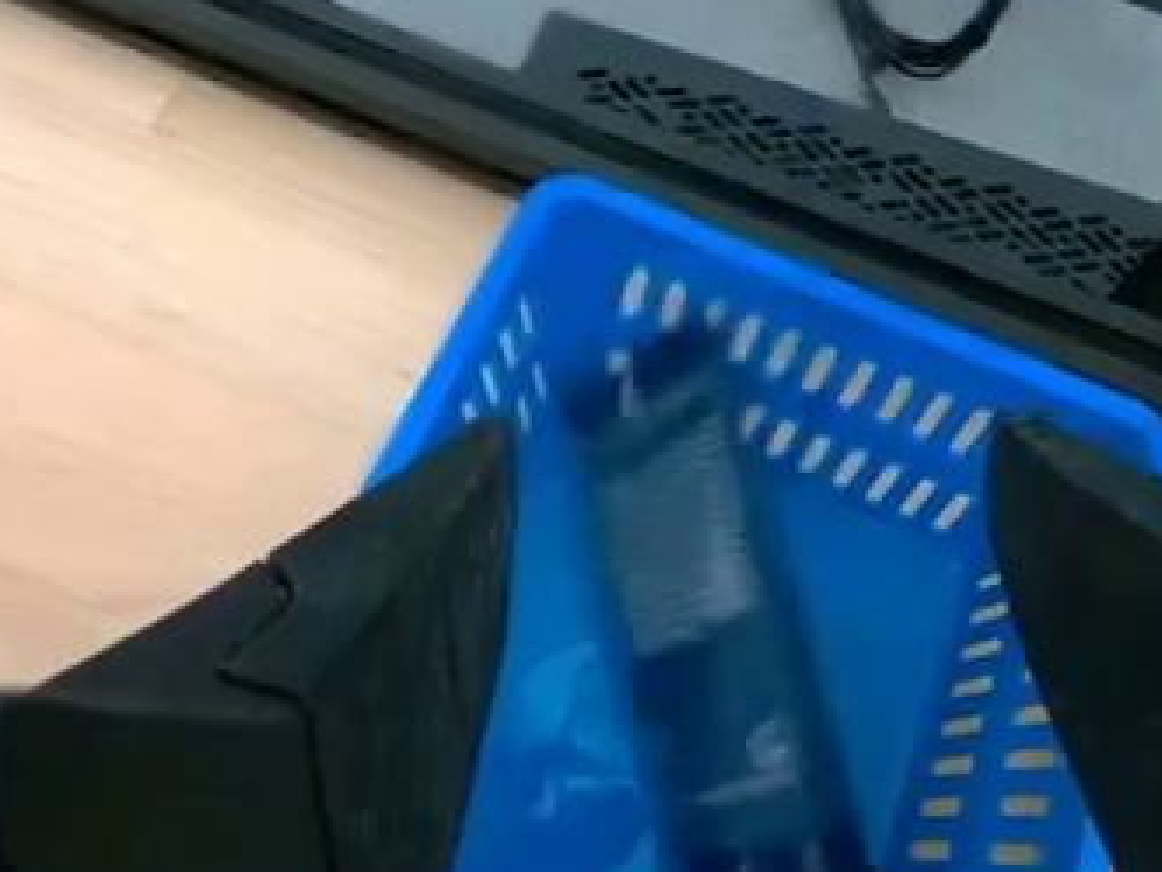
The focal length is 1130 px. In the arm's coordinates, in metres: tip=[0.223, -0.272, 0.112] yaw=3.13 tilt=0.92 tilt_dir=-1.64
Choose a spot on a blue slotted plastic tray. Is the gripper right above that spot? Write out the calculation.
Blue slotted plastic tray: at (887, 558)
Where the gripper would land: (662, 671)
Error right in the picture: about 0.044 m
Error up in the picture: about 0.024 m
Picture right, in the arm's axes = (cos(yaw), sin(yaw)) = (cos(3.13), sin(3.13)) = (-1.000, 0.012)
Picture up, in the arm's axes = (-sin(yaw), cos(yaw)) = (-0.012, -1.000)
Move = error right * picture right + error up * picture up = 0.044 * (-1.000, 0.012) + 0.024 * (-0.012, -1.000) = (-0.044, -0.023) m
New position = tip + move = (0.223, -0.272) + (-0.044, -0.023) = (0.179, -0.295) m
Distance to move = sqrt((-0.044)^2 + (-0.023)^2) = 0.050 m
Lined up (within 0.02 m)? 0.050 >= 0.02, so no
